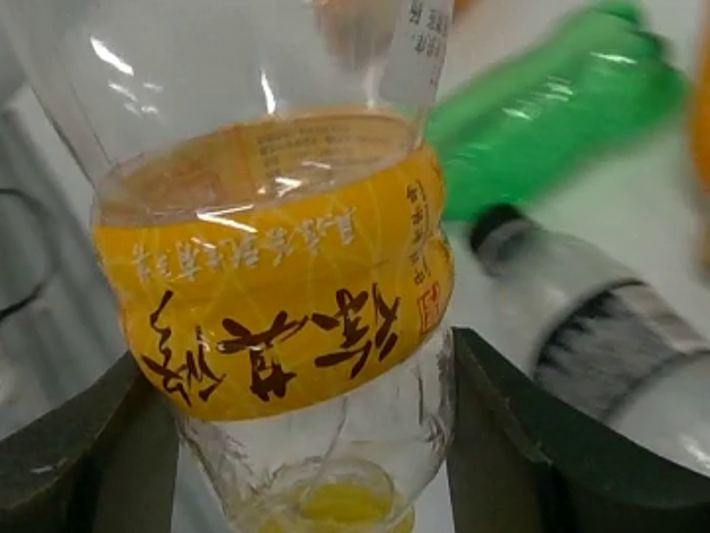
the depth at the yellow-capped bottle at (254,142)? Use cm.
around 11.1 cm
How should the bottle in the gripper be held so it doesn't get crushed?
Gently, with a light, steady grip.
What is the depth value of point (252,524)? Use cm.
around 11.6 cm
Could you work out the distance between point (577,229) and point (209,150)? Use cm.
around 27.4 cm
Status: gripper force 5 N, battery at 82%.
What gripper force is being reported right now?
The reported gripper force is 5 N.
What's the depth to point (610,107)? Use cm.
around 33.7 cm
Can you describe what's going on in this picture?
A clear plastic bottle with a yellow-orange label is held upside down between two dark gripper fingers. Behind it, a crumpled-looking green bottle and a clear bottle with a black cap and dark label lie on a pale surface. There are also some blurry orange things near the edges of the view.
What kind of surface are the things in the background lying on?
They are lying on a plain, whitish surface.
